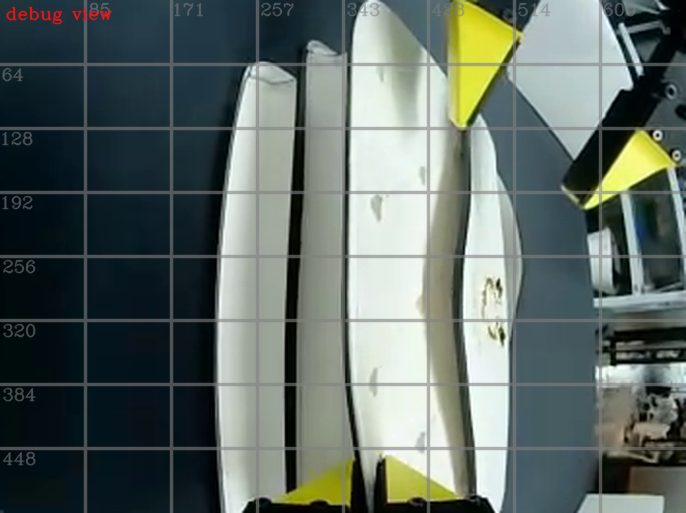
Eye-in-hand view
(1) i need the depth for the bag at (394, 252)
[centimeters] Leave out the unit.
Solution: 11.9
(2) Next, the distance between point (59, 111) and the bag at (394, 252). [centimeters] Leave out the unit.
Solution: 11.9
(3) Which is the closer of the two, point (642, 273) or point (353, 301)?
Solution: point (353, 301)
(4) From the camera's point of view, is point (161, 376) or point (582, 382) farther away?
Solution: point (582, 382)
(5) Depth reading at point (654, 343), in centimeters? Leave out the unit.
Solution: 196.3
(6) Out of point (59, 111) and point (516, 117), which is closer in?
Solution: point (59, 111)
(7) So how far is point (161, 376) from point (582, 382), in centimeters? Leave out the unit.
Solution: 56.1
